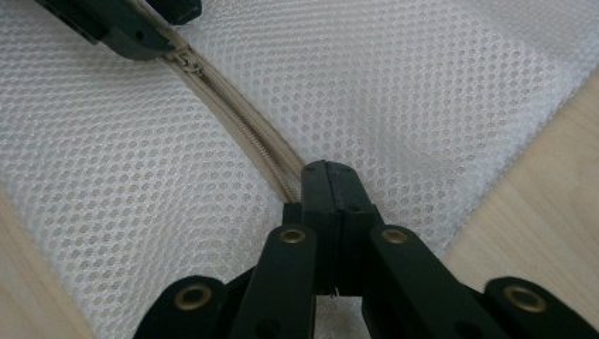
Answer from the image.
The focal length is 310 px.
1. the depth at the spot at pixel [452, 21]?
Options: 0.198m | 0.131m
0.131m
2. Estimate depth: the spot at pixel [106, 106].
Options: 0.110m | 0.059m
0.110m
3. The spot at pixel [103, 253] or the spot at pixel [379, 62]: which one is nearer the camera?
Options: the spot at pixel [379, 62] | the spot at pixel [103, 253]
the spot at pixel [103, 253]
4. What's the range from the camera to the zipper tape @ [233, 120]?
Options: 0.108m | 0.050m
0.108m
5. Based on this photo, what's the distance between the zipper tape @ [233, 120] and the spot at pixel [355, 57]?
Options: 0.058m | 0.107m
0.058m
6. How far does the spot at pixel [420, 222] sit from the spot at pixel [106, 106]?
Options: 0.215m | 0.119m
0.119m
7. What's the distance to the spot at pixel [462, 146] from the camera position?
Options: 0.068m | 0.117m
0.117m
